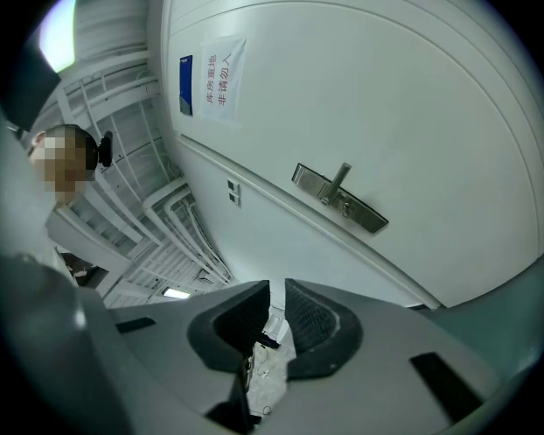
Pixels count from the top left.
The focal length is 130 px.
In this picture, how far from the camera is the spot at pixel 222,123 in millimetres? Roughly is fine. Number only.

494

What's the depth of the spot at pixel 210,129 in this frame in millimetres? Roughly is fine. Number only.

553

Which is at less depth: the spot at pixel 215,240 or the spot at pixel 308,237?

spot at pixel 308,237

distance from the spot at pixel 210,129 to the spot at pixel 301,205 in millimetres? Roughly is fine. Number only.

579

what depth is the spot at pixel 367,185 at
Answer in millimetres. Roughly is fine. Number only.

338

How much distance lies between the spot at pixel 229,99 and the spot at pixel 215,240, point to point in millimetres? Roughly is fine. Number only.

2151

